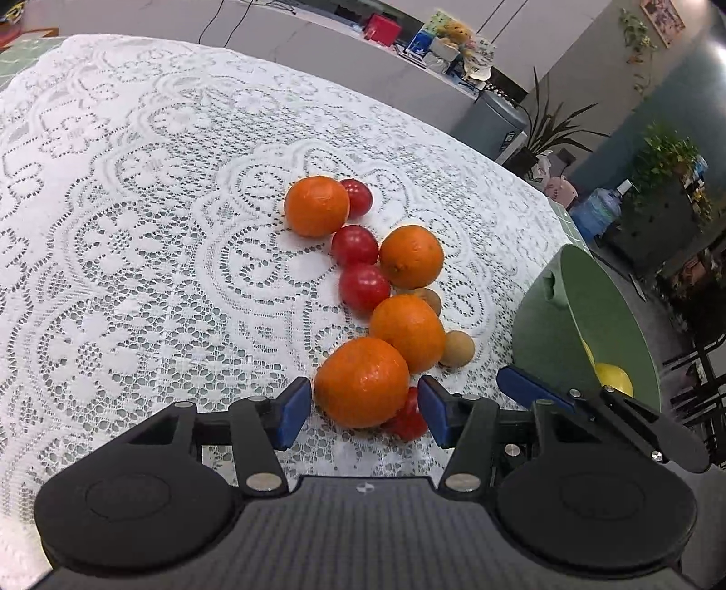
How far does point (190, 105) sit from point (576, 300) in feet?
1.47

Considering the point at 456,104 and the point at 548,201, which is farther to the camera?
the point at 456,104

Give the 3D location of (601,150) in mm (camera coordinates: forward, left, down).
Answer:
(1815, -1709, -1098)

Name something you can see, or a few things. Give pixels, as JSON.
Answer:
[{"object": "lace tablecloth", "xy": [135, 226]}]

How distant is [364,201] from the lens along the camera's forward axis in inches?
9.89

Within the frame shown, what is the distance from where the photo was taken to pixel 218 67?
311 millimetres

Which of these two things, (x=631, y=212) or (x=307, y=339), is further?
(x=631, y=212)

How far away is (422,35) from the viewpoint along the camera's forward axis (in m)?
1.26

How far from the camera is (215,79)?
29.4cm

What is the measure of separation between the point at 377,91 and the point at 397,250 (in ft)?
4.72

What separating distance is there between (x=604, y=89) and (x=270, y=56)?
1967mm

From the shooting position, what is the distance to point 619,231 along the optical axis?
6.948ft

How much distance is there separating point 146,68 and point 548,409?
45.9cm

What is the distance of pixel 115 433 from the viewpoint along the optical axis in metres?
0.11

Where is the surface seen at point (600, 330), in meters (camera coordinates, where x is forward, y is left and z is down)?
(0.316, -0.268, 0.031)

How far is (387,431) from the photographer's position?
18.2cm

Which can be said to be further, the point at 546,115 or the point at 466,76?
the point at 546,115

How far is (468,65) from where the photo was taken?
53.07 inches
